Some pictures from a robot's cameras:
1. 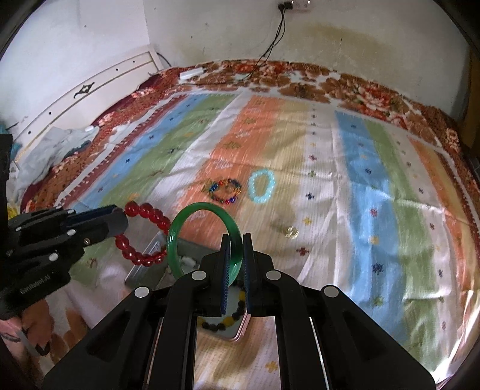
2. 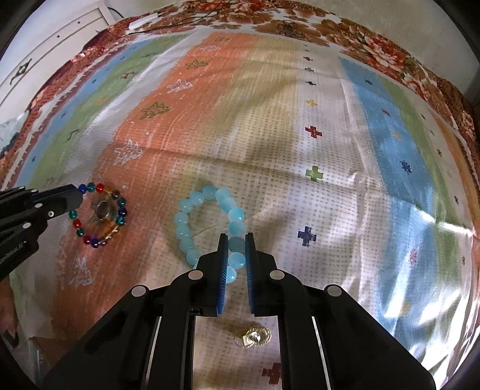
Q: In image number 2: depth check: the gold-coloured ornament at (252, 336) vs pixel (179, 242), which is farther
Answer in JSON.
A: {"estimate": "pixel (179, 242)"}
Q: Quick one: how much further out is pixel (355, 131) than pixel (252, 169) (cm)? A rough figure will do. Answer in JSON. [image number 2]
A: {"estimate_cm": 3}
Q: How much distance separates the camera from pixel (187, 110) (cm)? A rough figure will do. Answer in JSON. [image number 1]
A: {"estimate_cm": 61}
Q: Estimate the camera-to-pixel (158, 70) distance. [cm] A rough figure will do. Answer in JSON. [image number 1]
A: {"estimate_cm": 98}
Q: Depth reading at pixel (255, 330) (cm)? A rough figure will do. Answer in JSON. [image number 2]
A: {"estimate_cm": 11}
